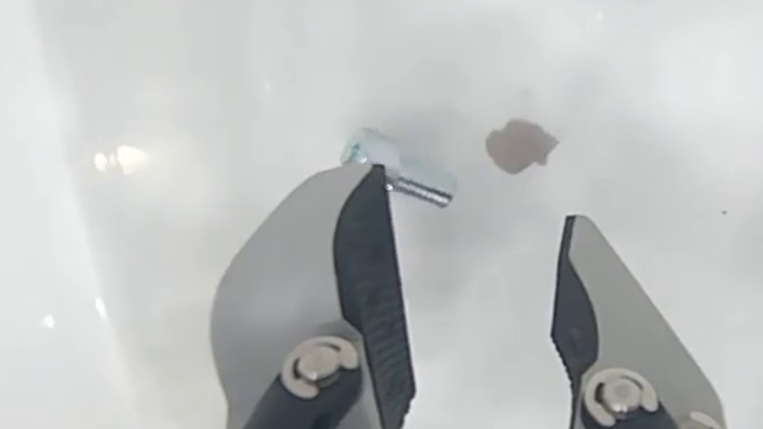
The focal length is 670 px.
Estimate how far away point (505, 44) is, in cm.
12.7
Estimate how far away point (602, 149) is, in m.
0.140
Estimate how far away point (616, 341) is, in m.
0.103
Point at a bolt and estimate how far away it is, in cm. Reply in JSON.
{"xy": [370, 146], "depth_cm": 13.2}
